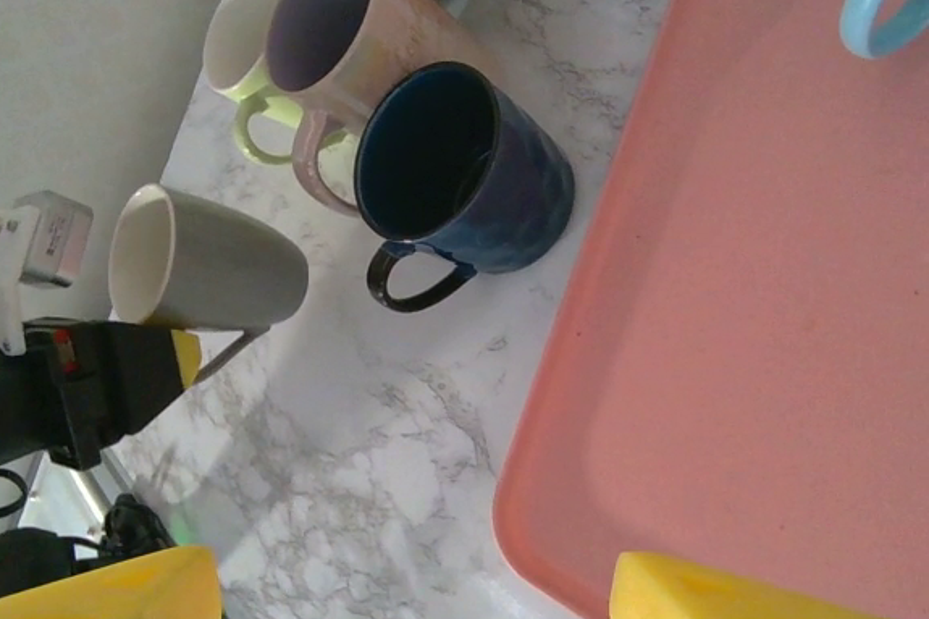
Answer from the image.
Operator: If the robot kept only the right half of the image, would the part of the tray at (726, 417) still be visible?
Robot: yes
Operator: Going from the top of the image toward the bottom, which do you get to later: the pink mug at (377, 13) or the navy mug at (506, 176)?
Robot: the navy mug
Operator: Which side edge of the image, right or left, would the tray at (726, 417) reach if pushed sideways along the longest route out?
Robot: left
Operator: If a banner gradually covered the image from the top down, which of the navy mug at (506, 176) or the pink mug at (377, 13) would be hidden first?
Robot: the pink mug
